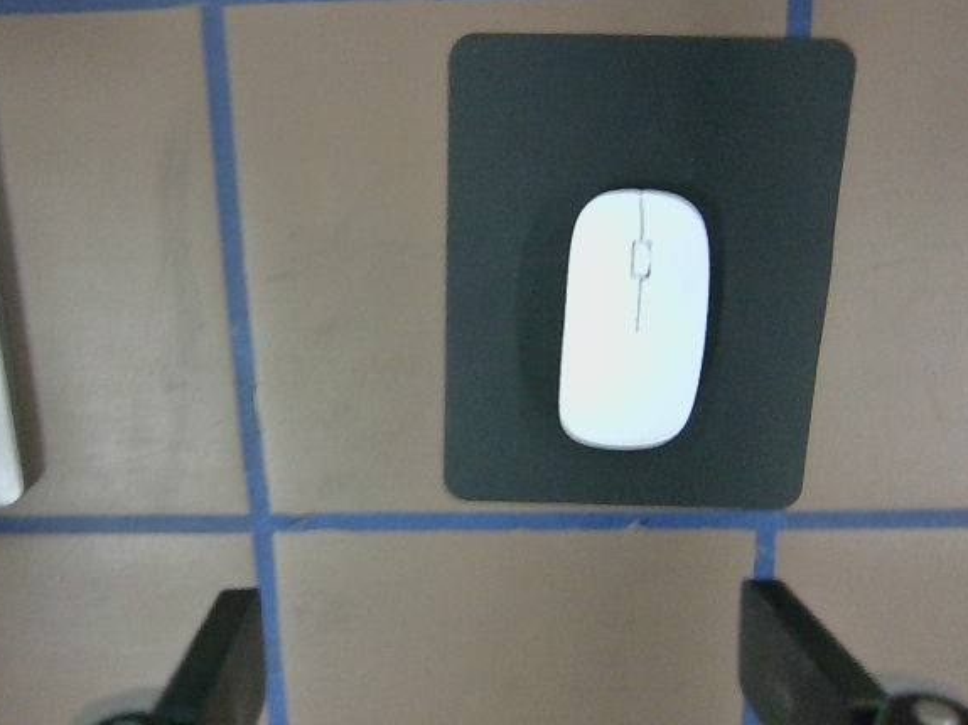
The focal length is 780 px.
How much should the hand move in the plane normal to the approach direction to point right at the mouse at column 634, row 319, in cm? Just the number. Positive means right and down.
6.9, -4.0
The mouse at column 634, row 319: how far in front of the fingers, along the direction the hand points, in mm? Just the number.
170
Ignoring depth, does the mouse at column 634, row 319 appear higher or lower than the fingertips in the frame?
higher
